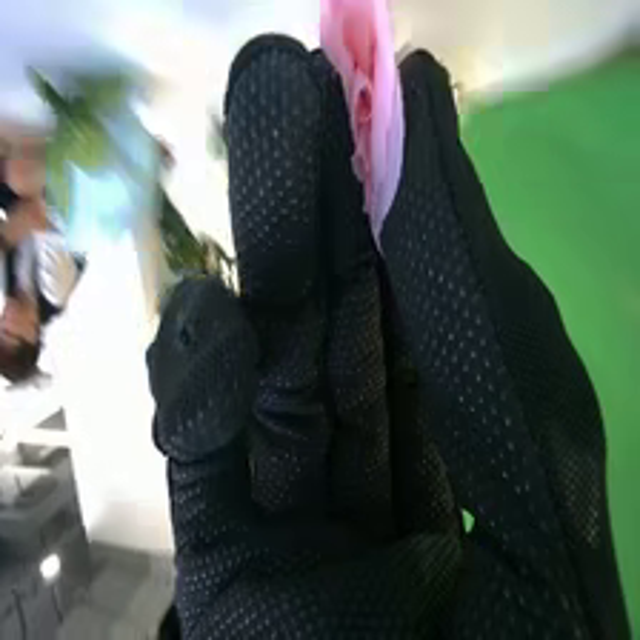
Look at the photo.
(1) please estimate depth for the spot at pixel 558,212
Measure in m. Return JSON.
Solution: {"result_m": 1.009}
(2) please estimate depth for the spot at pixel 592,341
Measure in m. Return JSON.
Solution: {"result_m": 1.030}
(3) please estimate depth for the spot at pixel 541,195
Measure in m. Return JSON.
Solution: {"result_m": 1.022}
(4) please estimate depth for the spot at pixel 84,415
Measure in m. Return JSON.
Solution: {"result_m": 3.011}
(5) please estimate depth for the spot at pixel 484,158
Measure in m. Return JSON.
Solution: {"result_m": 1.067}
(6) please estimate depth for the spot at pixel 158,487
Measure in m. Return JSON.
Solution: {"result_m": 2.957}
